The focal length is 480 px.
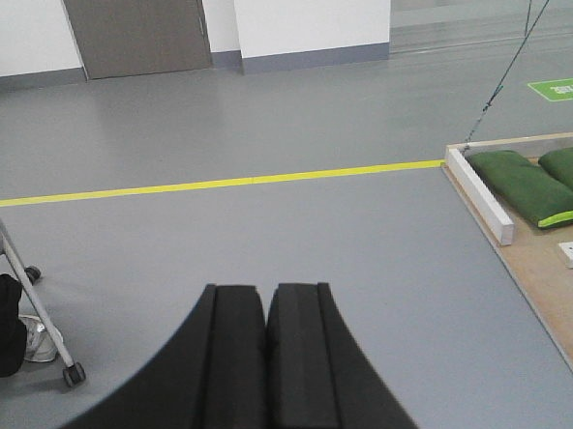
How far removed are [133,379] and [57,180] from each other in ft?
7.567

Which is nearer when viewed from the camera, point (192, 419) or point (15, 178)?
point (192, 419)

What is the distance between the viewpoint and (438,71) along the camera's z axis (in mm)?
2812

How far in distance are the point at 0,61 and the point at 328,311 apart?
156.81 inches

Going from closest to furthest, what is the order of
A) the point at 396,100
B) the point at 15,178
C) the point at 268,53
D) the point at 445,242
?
1. the point at 445,242
2. the point at 15,178
3. the point at 396,100
4. the point at 268,53

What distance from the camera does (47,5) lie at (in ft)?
10.305

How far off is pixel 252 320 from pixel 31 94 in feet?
12.303

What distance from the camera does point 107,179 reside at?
2118 millimetres

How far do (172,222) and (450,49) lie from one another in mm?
2268

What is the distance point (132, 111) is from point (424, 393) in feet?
7.673

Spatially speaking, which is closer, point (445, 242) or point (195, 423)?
point (195, 423)

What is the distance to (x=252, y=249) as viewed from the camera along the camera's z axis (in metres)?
1.592

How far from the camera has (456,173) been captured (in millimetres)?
1786

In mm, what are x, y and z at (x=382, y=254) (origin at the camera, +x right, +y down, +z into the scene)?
(298, 124, 1510)

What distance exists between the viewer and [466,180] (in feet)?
5.575

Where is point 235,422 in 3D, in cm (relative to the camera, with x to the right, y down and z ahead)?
(-0.9, 3.7, 8.6)

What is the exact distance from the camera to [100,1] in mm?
3144

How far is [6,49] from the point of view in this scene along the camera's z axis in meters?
3.297

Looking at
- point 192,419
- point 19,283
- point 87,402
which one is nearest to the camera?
point 192,419

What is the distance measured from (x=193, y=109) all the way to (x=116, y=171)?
73.9 cm

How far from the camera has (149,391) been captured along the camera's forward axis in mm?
87

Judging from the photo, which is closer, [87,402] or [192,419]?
[192,419]

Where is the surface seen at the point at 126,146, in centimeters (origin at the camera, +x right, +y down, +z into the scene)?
(-81.3, -34.6, 239.9)
